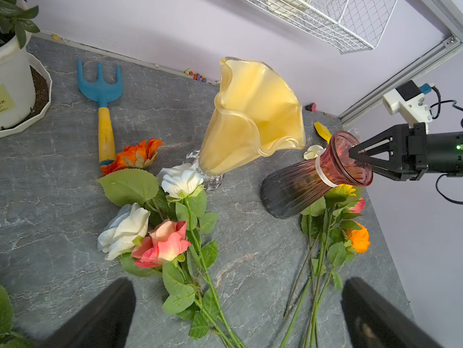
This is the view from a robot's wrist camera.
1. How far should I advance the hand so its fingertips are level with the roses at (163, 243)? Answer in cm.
17.2 centimetres
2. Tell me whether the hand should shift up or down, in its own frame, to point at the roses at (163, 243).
down
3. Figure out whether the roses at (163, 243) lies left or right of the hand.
left
